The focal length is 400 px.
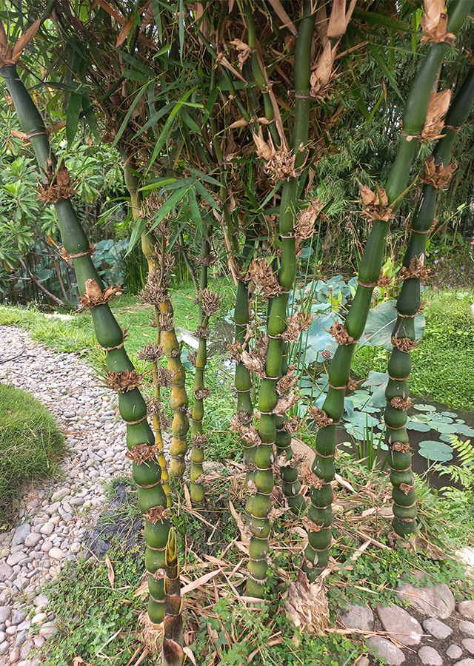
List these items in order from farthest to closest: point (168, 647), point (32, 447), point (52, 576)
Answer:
1. point (32, 447)
2. point (52, 576)
3. point (168, 647)

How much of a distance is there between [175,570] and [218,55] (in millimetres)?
1214

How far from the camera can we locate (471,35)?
4.29 meters

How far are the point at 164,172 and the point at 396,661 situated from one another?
5.27 ft

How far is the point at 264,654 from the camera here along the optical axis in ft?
3.67

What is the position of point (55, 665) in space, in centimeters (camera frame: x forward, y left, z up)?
(118, 53, -97)

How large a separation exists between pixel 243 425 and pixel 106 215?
0.80 meters

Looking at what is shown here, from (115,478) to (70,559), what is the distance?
410mm

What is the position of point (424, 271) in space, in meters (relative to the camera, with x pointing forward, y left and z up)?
(1.19, -0.55, 0.18)

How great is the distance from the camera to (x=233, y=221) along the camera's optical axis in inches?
47.0

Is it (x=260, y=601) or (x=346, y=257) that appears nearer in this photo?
(x=260, y=601)

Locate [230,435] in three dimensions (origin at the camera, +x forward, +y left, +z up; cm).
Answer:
(221, 3, -56)

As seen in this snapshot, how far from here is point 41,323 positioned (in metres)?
4.02

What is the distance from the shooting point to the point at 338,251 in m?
5.20

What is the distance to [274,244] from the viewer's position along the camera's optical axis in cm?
117

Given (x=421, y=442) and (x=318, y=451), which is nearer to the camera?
(x=318, y=451)

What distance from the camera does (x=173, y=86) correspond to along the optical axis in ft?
3.09

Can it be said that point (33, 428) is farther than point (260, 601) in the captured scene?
Yes

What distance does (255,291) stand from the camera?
1417 mm

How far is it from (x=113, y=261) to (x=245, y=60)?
5.01 meters

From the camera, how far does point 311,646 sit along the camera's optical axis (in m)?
1.16

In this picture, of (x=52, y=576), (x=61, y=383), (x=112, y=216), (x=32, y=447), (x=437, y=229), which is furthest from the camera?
(x=437, y=229)

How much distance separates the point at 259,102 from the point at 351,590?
1.51 m
